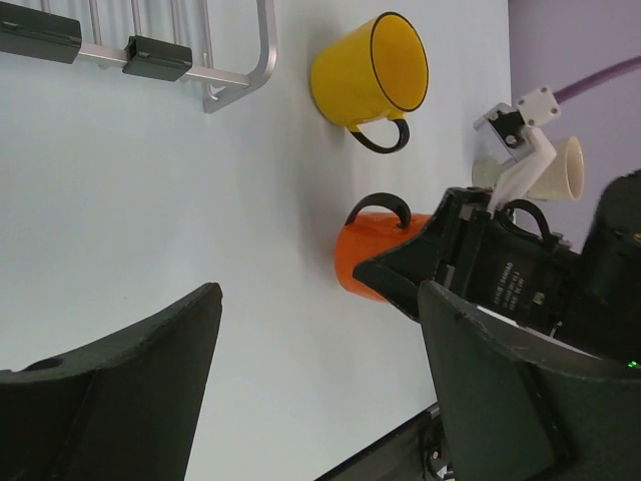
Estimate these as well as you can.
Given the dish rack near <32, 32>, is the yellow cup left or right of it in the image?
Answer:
right
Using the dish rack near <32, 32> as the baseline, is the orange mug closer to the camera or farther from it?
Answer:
farther
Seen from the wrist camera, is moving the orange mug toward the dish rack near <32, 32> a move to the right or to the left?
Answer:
left
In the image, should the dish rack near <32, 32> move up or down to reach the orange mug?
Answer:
down
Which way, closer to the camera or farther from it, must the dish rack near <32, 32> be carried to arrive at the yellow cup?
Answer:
farther
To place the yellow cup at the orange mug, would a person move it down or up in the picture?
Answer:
down
